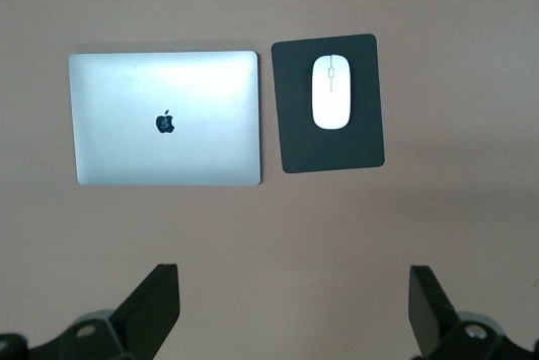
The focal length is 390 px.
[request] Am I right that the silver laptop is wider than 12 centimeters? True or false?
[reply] true
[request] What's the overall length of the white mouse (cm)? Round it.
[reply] about 11 centimeters
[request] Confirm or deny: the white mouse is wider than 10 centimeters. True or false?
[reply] false
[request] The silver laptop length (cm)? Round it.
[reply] about 30 centimeters
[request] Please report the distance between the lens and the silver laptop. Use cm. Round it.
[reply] about 62 centimeters
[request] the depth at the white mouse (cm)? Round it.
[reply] about 60 centimeters
